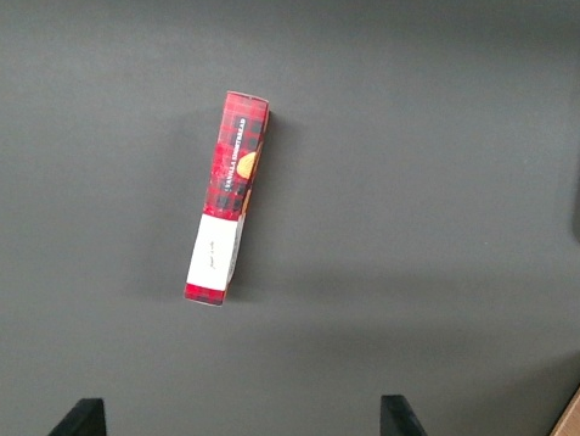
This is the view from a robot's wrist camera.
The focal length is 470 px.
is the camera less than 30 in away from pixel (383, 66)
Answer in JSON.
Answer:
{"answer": true}
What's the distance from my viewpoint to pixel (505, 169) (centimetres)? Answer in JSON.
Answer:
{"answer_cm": 55.4}
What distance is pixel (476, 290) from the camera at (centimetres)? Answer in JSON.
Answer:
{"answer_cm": 57.0}
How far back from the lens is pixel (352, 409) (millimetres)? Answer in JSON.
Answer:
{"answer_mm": 584}
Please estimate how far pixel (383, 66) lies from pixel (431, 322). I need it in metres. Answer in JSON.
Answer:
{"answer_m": 0.304}
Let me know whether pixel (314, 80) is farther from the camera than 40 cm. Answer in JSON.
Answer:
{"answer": true}
